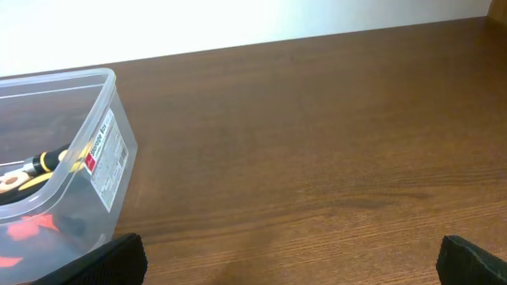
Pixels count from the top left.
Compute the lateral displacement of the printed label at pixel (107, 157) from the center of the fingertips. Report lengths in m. 0.167 metres to the left or so.
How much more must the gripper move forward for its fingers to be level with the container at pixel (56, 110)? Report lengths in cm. 24.1 centimetres more.
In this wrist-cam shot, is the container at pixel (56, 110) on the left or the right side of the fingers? I'd say left.
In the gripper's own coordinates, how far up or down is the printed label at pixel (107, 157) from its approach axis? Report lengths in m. It's 0.057 metres down in the gripper's frame.
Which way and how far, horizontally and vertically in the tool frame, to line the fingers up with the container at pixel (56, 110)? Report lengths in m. Shift 0.259 metres to the left and 0.038 metres down.
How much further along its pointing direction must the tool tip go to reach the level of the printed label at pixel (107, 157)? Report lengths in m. 0.168 metres in the pointing direction.
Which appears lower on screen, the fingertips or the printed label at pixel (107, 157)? The fingertips are lower in the photo.
